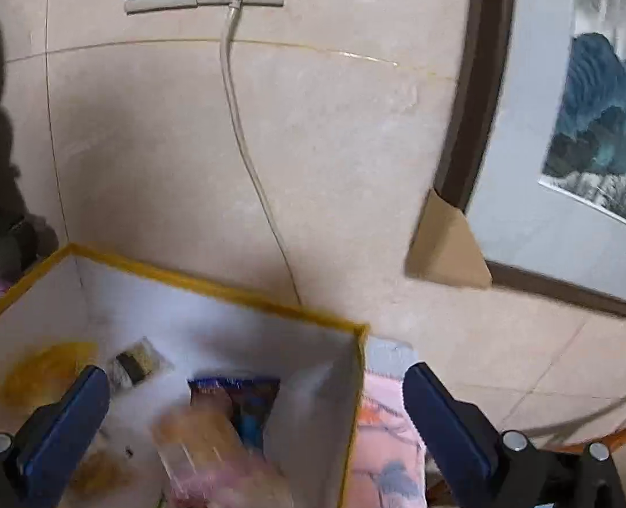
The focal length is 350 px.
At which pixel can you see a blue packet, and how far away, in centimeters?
(245, 397), 31.0 centimeters

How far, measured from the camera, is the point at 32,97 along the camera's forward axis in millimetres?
322

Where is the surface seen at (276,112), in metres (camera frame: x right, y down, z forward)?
(-0.033, -0.140, 0.327)

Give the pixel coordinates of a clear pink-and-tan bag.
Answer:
(216, 459)

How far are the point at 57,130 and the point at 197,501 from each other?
0.452 m

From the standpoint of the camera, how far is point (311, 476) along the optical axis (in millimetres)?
262

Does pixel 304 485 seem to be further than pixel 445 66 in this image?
No

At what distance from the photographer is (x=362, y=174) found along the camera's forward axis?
13.91 inches

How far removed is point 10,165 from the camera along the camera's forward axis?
380mm

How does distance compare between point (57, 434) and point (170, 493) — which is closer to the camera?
point (57, 434)

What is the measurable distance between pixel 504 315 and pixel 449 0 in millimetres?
380

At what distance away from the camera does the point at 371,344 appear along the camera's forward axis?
0.446m

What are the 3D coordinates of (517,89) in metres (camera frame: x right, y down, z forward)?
(0.188, -0.145, 0.252)

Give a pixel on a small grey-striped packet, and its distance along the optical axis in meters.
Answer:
(139, 362), 0.329 meters

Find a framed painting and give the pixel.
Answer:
(606, 121)

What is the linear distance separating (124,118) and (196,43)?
0.124 meters

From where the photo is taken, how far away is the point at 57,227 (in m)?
0.431

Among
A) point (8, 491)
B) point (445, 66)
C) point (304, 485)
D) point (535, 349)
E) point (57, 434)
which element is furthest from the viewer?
point (535, 349)

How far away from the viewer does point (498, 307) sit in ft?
1.376

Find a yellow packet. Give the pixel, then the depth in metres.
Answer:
[44,368], 0.251 metres

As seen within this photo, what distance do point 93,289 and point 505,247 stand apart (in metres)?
0.452

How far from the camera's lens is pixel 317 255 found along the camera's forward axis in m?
0.409
